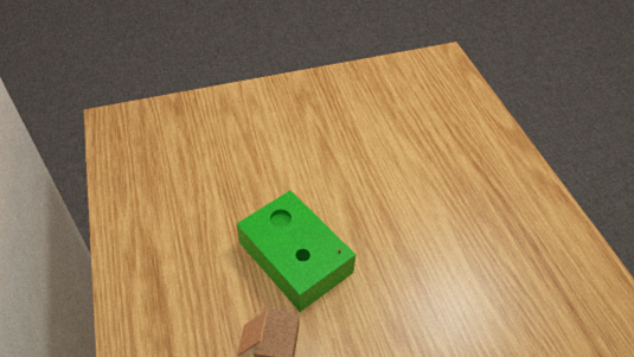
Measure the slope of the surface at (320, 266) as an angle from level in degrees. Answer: Around 0 deg.
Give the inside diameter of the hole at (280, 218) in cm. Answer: Around 4.0 centimetres.
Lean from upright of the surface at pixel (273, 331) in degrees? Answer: Around 90 deg.
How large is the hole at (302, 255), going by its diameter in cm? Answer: Around 2.7 centimetres.
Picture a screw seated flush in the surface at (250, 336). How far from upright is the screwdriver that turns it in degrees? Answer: Around 59 deg.
